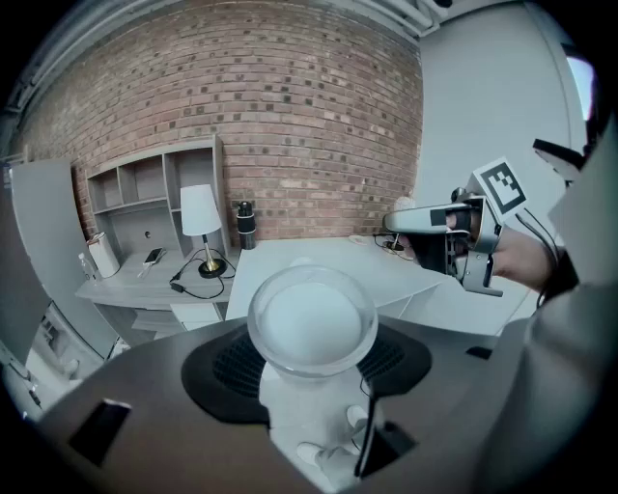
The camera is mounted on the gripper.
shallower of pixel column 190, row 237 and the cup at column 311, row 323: the cup at column 311, row 323
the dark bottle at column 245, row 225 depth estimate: 69.2 cm
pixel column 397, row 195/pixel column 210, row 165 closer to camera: pixel column 210, row 165
